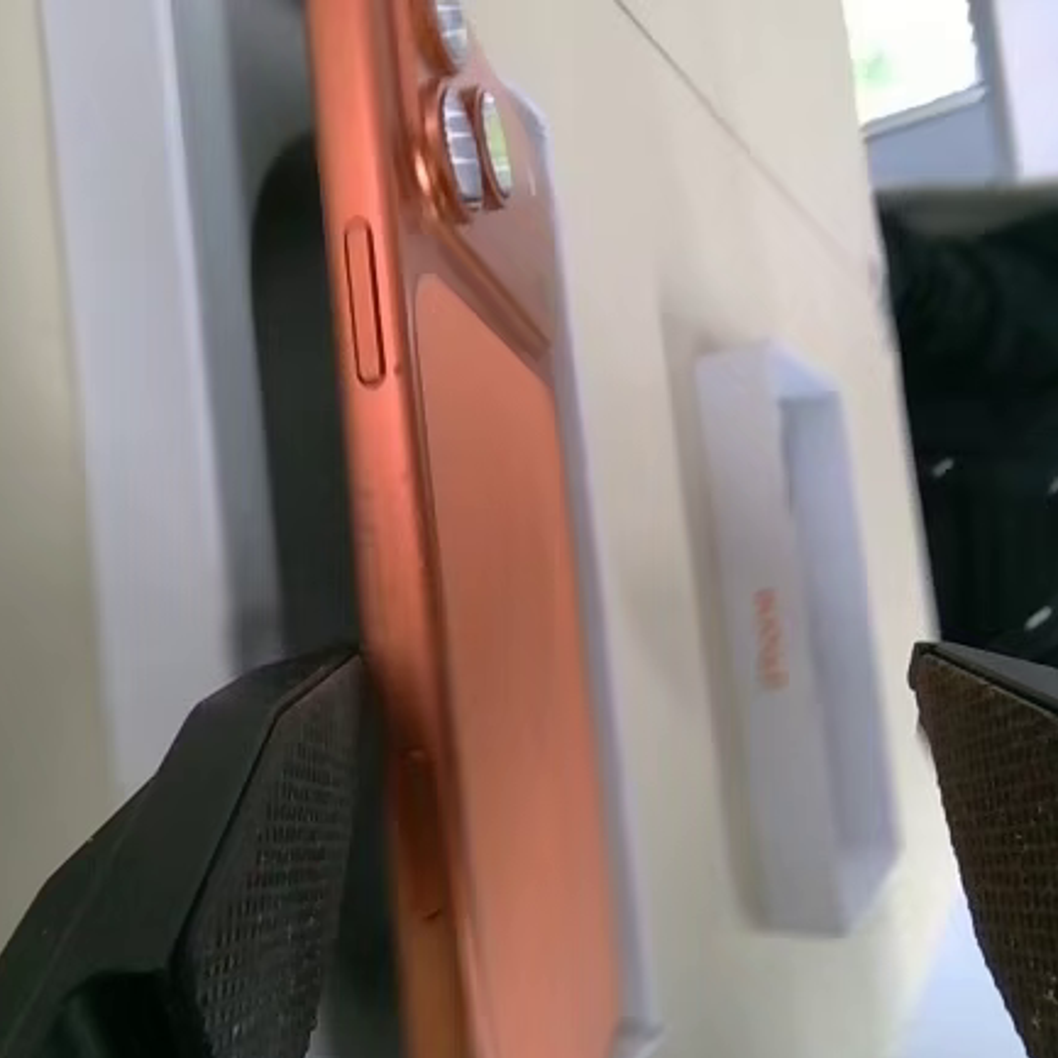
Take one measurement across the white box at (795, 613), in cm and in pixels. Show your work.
Actual size ≈ 19.1 cm
Edges: (769, 344), (828, 935)
Size in the image = √((828 - 769)² + (935 - 344)²) = 594 px
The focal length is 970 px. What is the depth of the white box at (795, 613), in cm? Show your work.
Depth = focal length × actual size / size in the image = 970 × 19.1 / 594 = 31.2 cm
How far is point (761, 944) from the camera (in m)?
0.301
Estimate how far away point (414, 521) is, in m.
0.099
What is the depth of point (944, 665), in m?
0.097
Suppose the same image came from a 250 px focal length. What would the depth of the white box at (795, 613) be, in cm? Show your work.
Depth = focal length × actual size / size in the image = 250 × 19.1 / 594 = 8.0 cm
